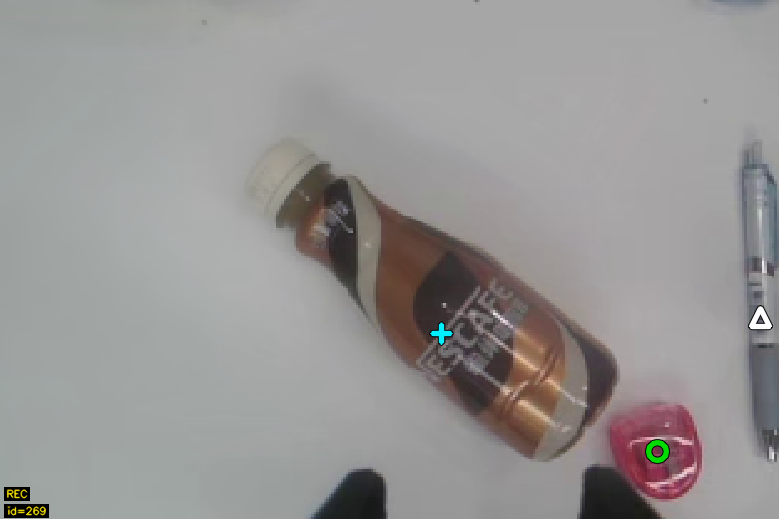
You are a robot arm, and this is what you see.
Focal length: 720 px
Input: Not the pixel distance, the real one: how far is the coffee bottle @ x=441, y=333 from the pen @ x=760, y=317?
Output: Best guess: 0.16 m.
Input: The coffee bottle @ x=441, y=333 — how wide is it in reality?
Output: My estimate is 0.05 m.
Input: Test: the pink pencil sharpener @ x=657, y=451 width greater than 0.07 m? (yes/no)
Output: No
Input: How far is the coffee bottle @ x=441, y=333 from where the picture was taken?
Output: Maybe 0.28 m.
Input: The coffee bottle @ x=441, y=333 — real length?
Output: Best guess, 0.16 m.
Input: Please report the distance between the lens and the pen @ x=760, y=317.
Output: About 0.34 m from the camera.
